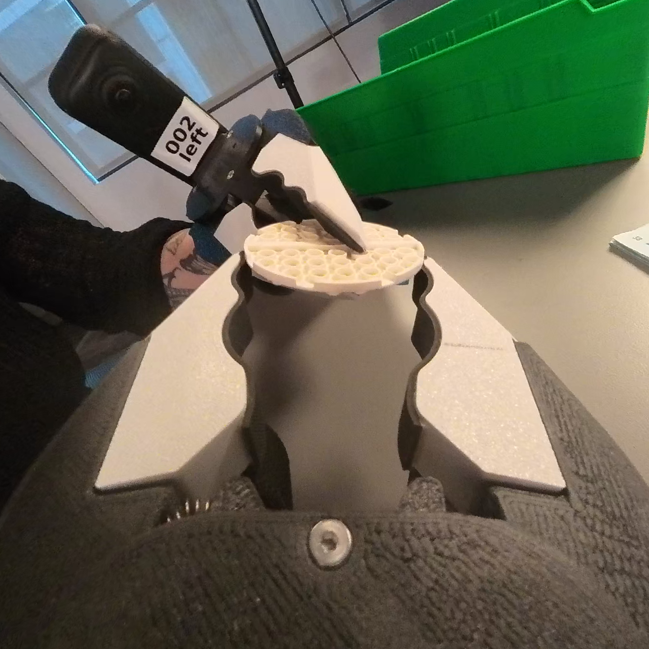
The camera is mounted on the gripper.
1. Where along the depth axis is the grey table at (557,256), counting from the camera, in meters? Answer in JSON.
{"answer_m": 0.195}
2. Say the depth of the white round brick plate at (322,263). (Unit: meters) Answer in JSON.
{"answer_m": 0.123}
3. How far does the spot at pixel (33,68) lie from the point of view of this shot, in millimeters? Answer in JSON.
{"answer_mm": 2346}
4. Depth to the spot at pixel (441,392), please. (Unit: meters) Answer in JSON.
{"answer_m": 0.078}
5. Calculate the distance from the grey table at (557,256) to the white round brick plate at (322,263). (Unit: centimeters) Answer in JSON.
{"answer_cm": 15.0}
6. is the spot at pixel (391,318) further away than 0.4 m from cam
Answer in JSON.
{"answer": false}
